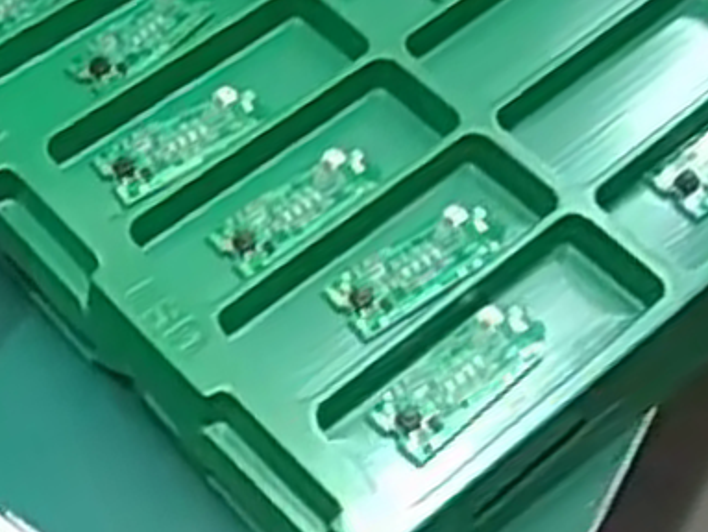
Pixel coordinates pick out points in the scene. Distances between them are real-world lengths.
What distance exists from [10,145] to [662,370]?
8.39 inches

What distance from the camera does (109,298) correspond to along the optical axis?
0.406 meters

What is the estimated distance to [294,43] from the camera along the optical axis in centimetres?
48.7

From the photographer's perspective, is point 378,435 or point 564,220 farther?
point 564,220

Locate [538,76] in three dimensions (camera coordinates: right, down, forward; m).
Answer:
(0.060, -0.062, 0.470)

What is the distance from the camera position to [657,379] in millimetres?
440

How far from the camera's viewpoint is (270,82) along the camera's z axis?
479 mm

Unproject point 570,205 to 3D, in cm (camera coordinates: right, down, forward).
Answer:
(6.6, -1.8, 43.7)

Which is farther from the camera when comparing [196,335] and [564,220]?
[564,220]

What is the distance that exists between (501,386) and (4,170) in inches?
6.50

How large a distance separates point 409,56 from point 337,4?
35 millimetres

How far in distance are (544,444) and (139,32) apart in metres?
0.198

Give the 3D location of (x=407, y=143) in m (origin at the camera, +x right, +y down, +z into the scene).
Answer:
(0.017, -0.040, 0.463)

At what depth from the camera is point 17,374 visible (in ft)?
1.445

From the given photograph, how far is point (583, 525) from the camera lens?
1.429 ft

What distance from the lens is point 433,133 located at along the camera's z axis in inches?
18.22

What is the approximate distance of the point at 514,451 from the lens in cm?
39.9

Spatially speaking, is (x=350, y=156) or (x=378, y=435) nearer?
(x=378, y=435)

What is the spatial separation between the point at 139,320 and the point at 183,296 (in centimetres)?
1.6

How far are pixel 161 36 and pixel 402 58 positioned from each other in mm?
84

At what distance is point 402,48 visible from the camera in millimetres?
469
